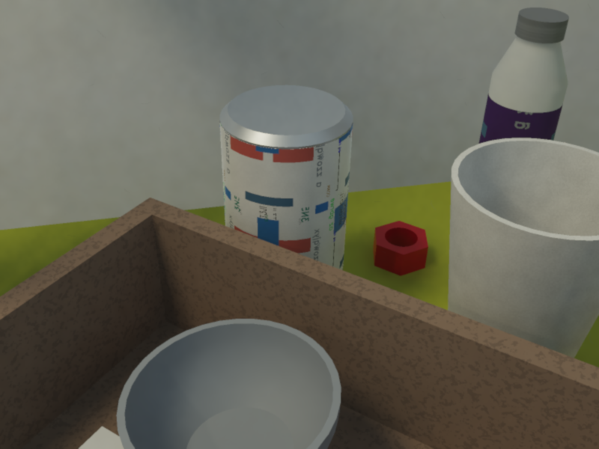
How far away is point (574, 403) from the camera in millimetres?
253

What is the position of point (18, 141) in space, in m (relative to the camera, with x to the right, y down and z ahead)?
(-0.303, -0.089, 0.720)

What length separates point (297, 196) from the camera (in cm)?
31.9

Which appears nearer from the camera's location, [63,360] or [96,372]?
[63,360]

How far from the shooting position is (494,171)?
0.340m

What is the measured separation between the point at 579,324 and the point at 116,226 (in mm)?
222

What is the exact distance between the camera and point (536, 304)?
29.2cm

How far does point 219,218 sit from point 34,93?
0.344 meters

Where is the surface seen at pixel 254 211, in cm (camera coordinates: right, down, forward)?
(-2.2, -0.6, 32.8)

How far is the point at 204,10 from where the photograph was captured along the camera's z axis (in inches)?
27.03

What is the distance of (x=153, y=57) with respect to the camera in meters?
0.702

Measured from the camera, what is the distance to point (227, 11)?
69.2cm

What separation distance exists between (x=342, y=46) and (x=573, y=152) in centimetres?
45.1

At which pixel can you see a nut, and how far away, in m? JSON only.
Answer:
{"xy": [399, 255], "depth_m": 0.409}

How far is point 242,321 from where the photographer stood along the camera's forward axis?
0.290 metres

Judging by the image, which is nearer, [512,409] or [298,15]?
[512,409]

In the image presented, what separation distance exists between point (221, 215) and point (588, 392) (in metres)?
0.283

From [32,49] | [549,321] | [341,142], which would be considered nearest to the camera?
[549,321]
